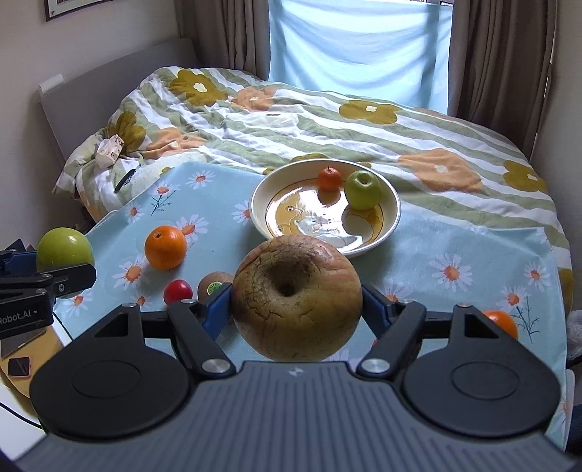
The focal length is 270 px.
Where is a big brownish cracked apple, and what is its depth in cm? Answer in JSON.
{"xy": [297, 301], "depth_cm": 11.0}
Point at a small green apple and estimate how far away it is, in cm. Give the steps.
Position in the image: (363, 190)
Opposite edges: (358, 170), (367, 209)
Size in pixels = sqrt((367 - 358)**2 + (209 - 170)**2) = 40 px
Physical size ~ 5.2 cm
Distance from the camera = focal length * physical size / size in pixels = 270 * 5.2 / 40 = 35.1 cm
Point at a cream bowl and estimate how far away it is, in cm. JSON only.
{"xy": [391, 214], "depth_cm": 33.4}
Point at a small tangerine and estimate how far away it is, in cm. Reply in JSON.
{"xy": [329, 179], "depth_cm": 39.0}
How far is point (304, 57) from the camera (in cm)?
143.9
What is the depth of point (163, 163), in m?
0.83
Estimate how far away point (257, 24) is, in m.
1.28
